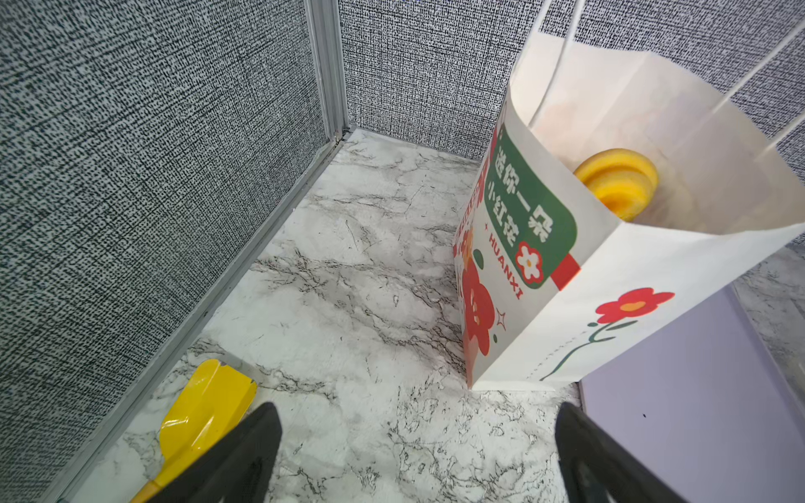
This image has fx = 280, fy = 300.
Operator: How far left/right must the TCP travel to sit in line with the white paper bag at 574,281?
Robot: Estimate: 9 cm to the right.
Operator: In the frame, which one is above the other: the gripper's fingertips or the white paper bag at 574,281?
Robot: In the frame, the white paper bag at 574,281 is above the gripper's fingertips.
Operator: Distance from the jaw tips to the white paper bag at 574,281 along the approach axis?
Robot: 7 cm.
